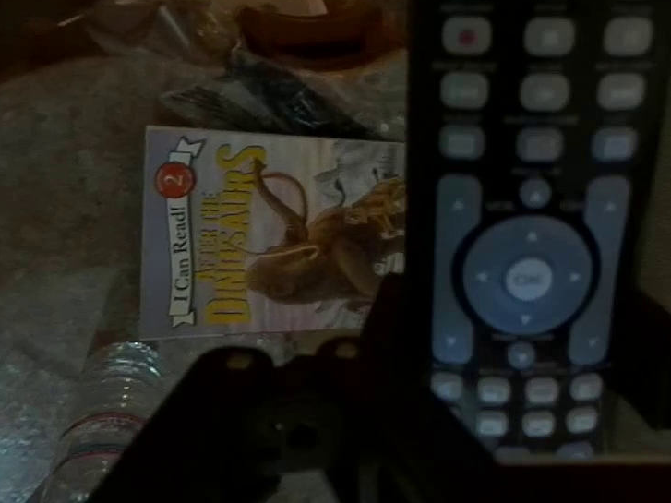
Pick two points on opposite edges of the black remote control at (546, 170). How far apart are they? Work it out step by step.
Real size ≈ 4.7 cm
Edges: (408, 168), (650, 173)
Apparent size = sqrt((650 - 408)^2 + (173 - 168)^2) = 242 px
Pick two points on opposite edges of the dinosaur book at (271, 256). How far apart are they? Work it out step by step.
Real size ≈ 15.4 cm
Edges: (269, 331), (276, 135)
Apparent size = sqrt((276 - 269)^2 + (331 - 135)^2) = 196 px
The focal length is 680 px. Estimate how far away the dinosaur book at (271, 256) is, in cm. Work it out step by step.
Distance from the camera = focal length * real size / apparent size = 680 * 15.4 / 196 = 53.4 cm
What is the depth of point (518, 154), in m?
0.128
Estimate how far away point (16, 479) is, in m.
0.543
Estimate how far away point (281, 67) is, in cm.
46.4
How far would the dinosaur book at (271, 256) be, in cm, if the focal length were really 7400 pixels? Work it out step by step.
Distance from the camera = focal length * real size / apparent size = 7400 * 15.4 / 196 = 581.4 cm
